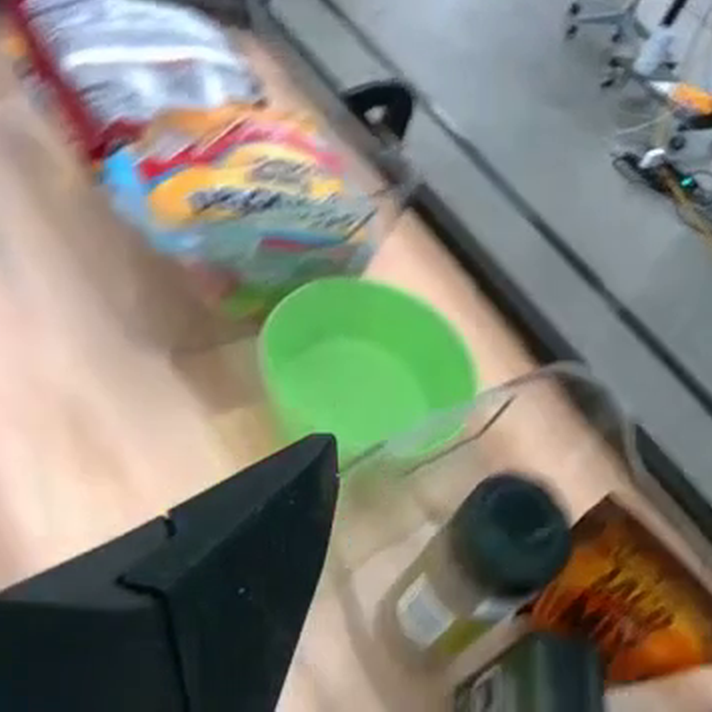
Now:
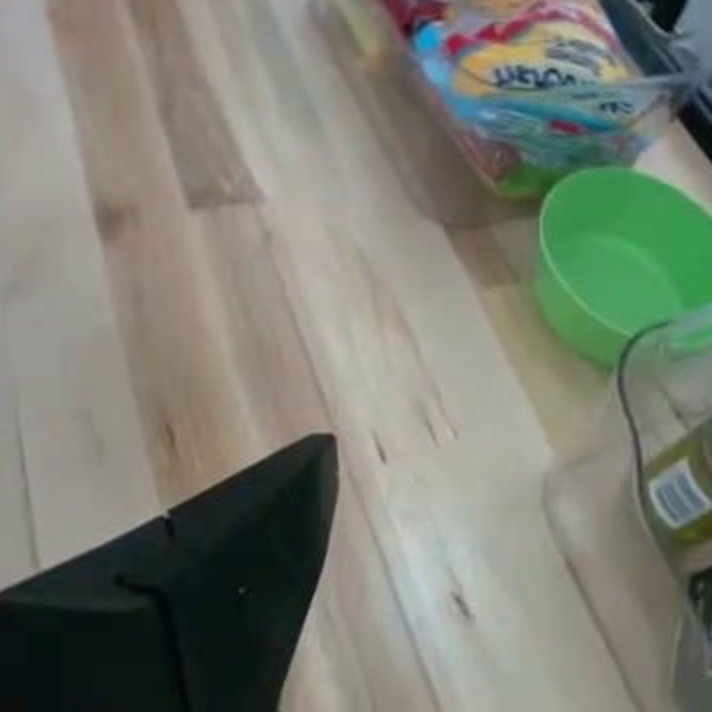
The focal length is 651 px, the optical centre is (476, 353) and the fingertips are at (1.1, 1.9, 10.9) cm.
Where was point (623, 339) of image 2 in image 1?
[356, 456]
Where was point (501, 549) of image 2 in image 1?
out of view
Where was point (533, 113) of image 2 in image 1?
[243, 234]
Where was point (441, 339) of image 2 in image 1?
[163, 481]
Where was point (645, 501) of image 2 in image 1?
[398, 621]
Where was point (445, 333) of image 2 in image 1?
[168, 473]
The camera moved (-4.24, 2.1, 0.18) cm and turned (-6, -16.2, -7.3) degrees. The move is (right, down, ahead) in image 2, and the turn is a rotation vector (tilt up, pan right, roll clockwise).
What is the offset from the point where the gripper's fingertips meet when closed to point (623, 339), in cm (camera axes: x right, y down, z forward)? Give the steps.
Match in image 1: (356, 456)
Lens distortion: small
With the camera's turn undone = (356, 456) rotated by (6, 16.2, 7.3) degrees = (534, 382)
Disparity in x = 534 - 623 = -89 px
Pixels from centre = 534 - 476 = 58 px
Depth = (focal length * move right - pixels from centre * move ahead) / disparity = (651 * (-4.24) - 58 * 0.18) / (-89) = (-2760.24 - 10.44) / (-89) = -2770.68 / (-89) = 31.1 cm
Right of the camera = (x - centre x) * depth / focal length = (623 - 476) * 31.1 / 651 = 7.0 cm
Down from the camera = (y - centre y) * depth / focal length = (339 - 353) * 31.1 / 651 = -0.7 cm
From the fingertips = (right, down, depth) - fingertips = (7.0, -0.7, 31.1) - (1.1, 1.9, 10.9) = (5.9, -2.6, 20.2) cm
Is that point where the fingertips would close? no
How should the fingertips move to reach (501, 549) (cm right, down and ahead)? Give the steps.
Match in image 1: out of view, so can't triangulate
Estimated depth ~ 29.3 cm
Right of the camera = (x - centre x) * depth / focal length = (501 - 476) * 29.3 / 651 = 1.1 cm
Down from the camera = (y - centre y) * depth / focal length = (549 - 353) * 29.3 / 651 = 8.8 cm
From the fingertips = (right, down, depth) - fingertips = (1.1, 8.8, 29.3) - (1.1, 1.9, 10.9) = (0.0, 6.9, 18.4) cm
Is that point where the fingertips would close? no
